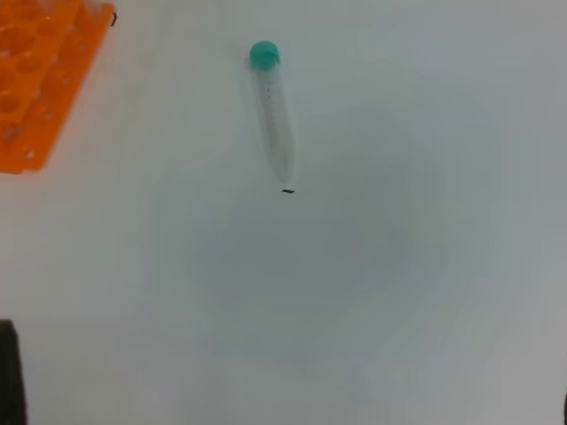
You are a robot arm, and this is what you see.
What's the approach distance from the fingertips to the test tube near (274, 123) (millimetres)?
388
